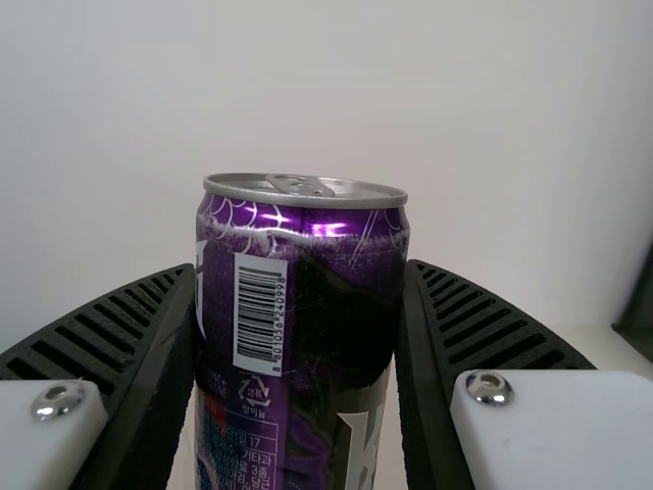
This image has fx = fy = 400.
Operator: Depth reading at the spot at 508,388?
Robot: ~65 mm
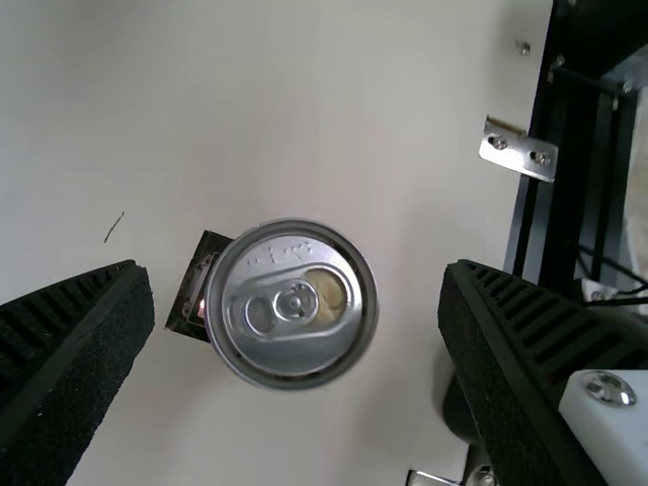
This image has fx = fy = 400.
Operator: Depth reading at the spot at 143,397?
Robot: ~246 mm
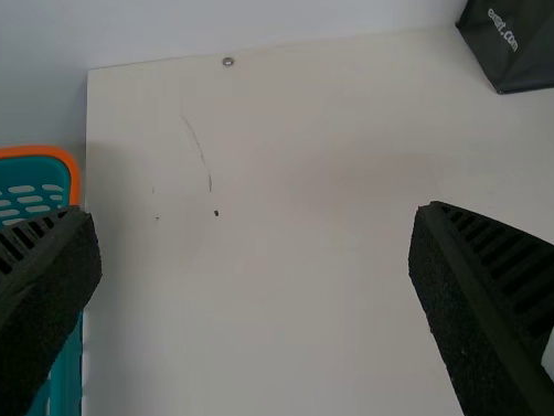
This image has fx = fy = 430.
Operator: Depth reading at the spot at 114,328?
Robot: ~379 mm
